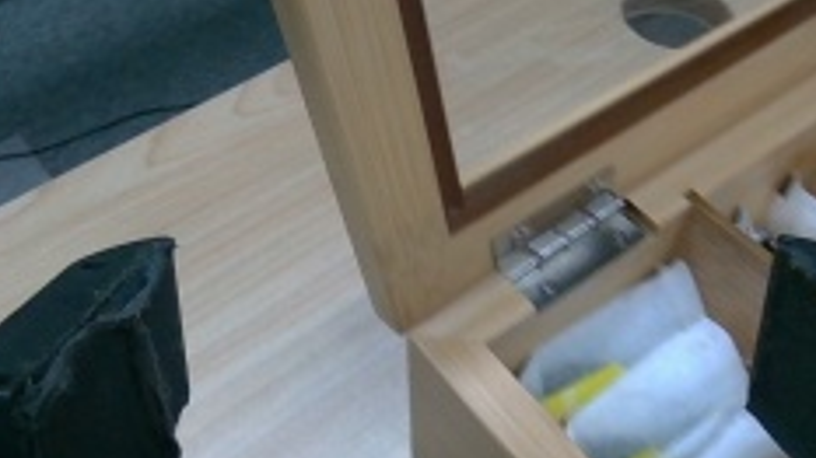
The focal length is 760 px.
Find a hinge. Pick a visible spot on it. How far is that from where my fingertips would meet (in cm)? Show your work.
Where the fingertips would meet: at (484, 314), depth ≈ 11.2 cm
Hinge: at (555, 253), depth ≈ 17.8 cm
Ahead = object depth - fingertip depth = 17.8 - 11.2 = 6.6 cm
Right of the fingertips ≈ 2.2 cm
Down from the fingertips ≈ -1.3 cm
Total distance = sqrt(ahead^2 + right^2 + down^2) = sqrt(6.6^2 + 2.2^2 + (-1.3)^2) = 7.1 cm
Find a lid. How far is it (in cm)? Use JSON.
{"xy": [485, 89], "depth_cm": 31.8}
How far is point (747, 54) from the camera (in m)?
0.196
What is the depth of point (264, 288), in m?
0.263
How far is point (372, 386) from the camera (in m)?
0.242
